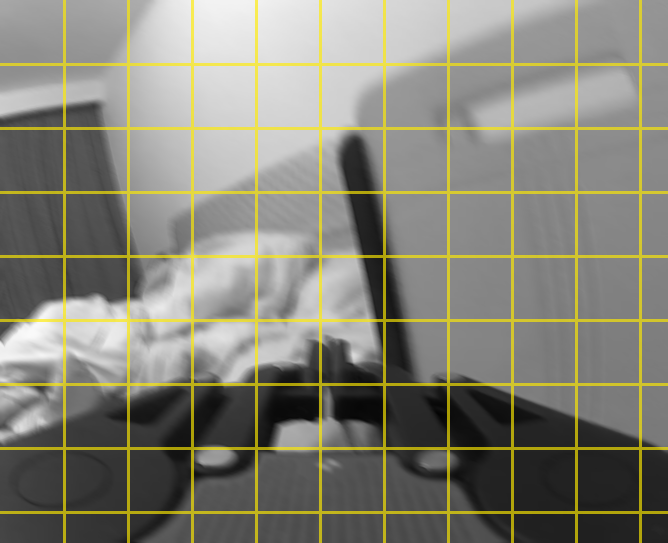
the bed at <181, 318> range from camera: 0.95 m
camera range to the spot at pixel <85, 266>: 2.58 m
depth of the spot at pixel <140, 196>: 2.63 m
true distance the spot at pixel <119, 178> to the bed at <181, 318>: 2.53 m
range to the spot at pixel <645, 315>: 0.18 m
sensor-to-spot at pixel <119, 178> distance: 2.81 m
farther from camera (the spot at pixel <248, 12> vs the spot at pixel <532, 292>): The spot at pixel <248, 12>
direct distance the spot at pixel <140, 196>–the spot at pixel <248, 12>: 1.72 m
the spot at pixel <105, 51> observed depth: 2.28 m
